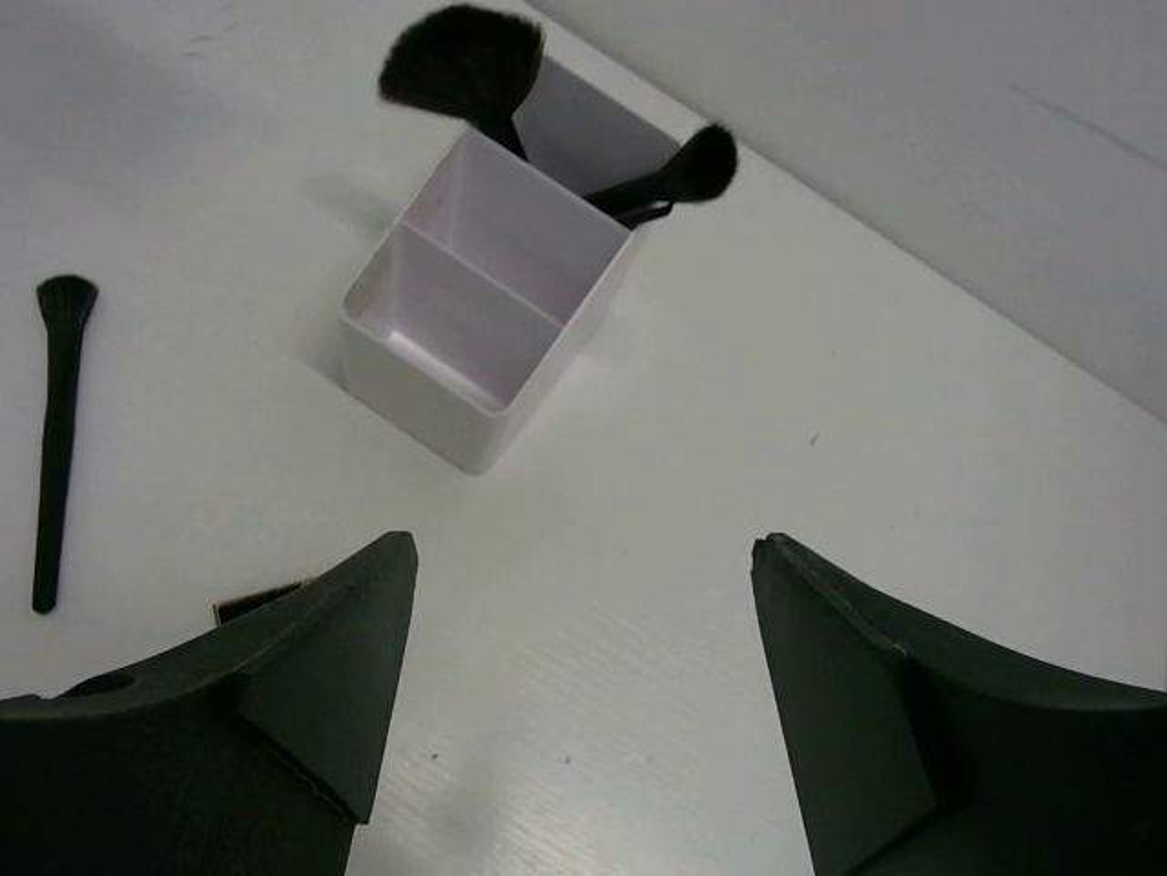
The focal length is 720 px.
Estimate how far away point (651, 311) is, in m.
0.462
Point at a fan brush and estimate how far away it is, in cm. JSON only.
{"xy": [456, 62], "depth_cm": 30.3}
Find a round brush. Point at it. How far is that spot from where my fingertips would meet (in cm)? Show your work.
Where the fingertips would meet: at (583, 551), depth: about 14.9 cm
Round brush: at (679, 172), depth: about 31.3 cm
Ahead = object depth - fingertip depth = 31.3 - 14.9 = 16.4 cm
Right of the fingertips: about 3.9 cm
Down from the fingertips: about -14.2 cm
Distance = sqrt(ahead^2 + right^2 + down^2) = sqrt(16.4^2 + 3.9^2 + (-14.2)^2) = 22.0 cm
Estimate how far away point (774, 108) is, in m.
0.540
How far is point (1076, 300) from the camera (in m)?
0.531
